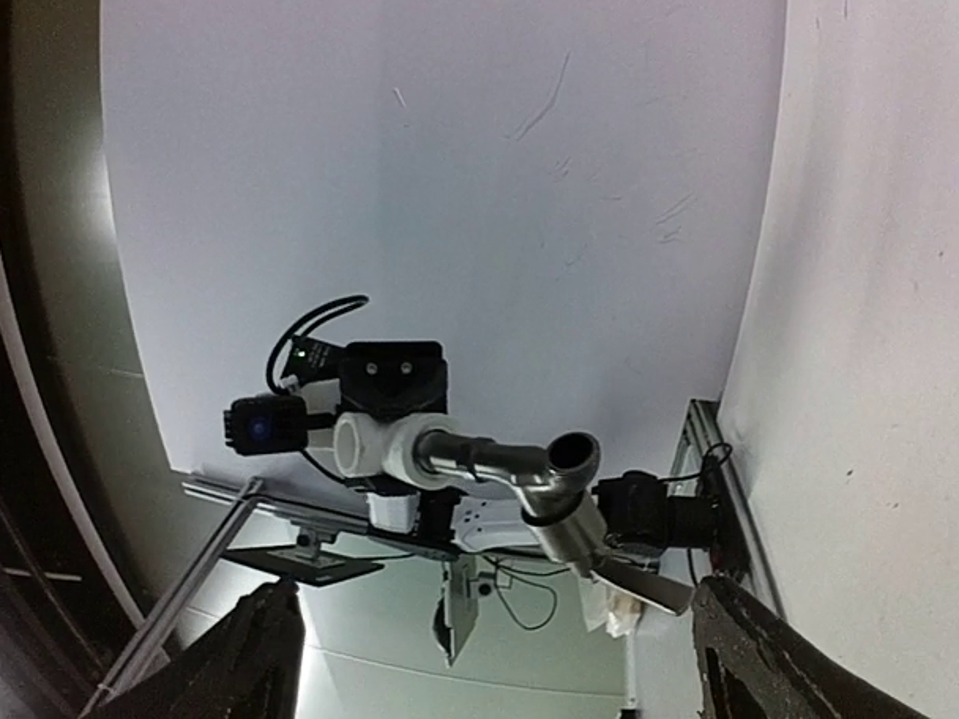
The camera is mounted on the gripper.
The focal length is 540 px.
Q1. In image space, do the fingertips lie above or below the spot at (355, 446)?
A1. below

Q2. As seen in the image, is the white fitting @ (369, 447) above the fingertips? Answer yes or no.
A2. yes

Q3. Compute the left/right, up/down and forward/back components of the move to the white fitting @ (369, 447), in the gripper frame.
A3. 6.6 cm to the left / 8.2 cm down / 15.8 cm forward

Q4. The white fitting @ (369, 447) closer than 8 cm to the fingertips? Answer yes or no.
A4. no

